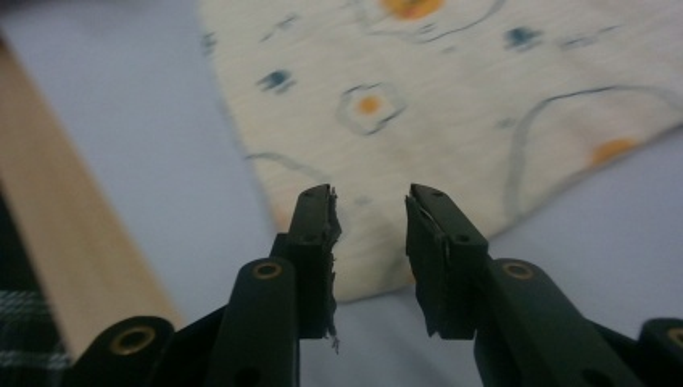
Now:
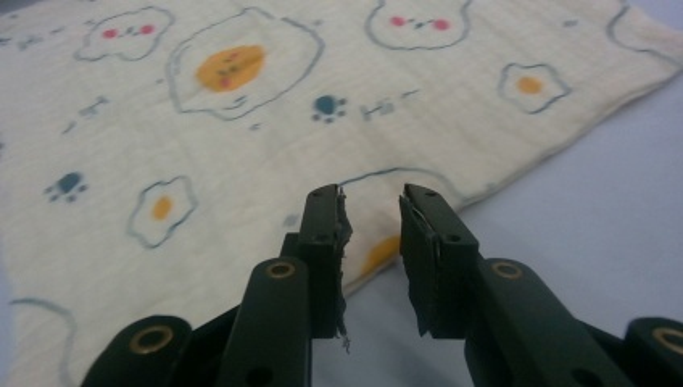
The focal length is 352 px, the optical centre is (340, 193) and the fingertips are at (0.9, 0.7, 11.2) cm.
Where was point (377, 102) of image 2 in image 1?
[575, 35]
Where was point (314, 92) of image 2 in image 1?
[507, 24]
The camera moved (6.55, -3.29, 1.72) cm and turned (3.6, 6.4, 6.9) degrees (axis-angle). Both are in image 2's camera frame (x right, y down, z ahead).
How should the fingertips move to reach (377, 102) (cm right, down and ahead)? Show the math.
Match in image 1: (575, 35)
Lens distortion: small
Corrected for the turn = (575, 35) rotated by (-3.6, -6.4, -6.9) degrees = (500, 47)
Shift in x = 500 - 377 = 123 px
Pixels from centre = 500 - 340 = 160 px
Depth = (focal length * move right - pixels from centre * move ahead) / shift = (352 * 6.55 - 160 * 1.72) / 123 = (2305.6 - 275.2) / 123 = 2030.4 / 123 = 16.5 cm
Right of the camera = (x - centre x) * depth / focal length = (377 - 340) * 16.5 / 352 = 1.7 cm
Down from the camera = (y - centre y) * depth / focal length = (102 - 193) * 16.5 / 352 = -4.3 cm
Offset = (right, down, depth) - fingertips = (1.7, -4.3, 16.5) - (0.9, 0.7, 11.2) = (0.8, -5.0, 5.3) cm
Between the fingers? no
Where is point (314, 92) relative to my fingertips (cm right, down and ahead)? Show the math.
Match in image 1: (507, 24)
Lens distortion: small
Corrected for the turn = (507, 24) rotated by (-3.6, -6.4, -6.9) degrees = (439, 42)
Shift in x = 439 - 314 = 125 px
Pixels from centre = 439 - 340 = 99 px
Depth = (focal length * move right - pixels from centre * move ahead) / shift = (352 * 6.55 - 99 * 1.72) / 125 = (2305.6 - 170.28) / 125 = 2135.32 / 125 = 17.1 cm
Right of the camera = (x - centre x) * depth / focal length = (314 - 340) * 17.1 / 352 = -1.3 cm
Down from the camera = (y - centre y) * depth / focal length = (92 - 193) * 17.1 / 352 = -4.9 cm
Offset = (right, down, depth) - fingertips = (-1.3, -4.9, 17.1) - (0.9, 0.7, 11.2) = (-2.2, -5.6, 5.9) cm
Between the fingers? no
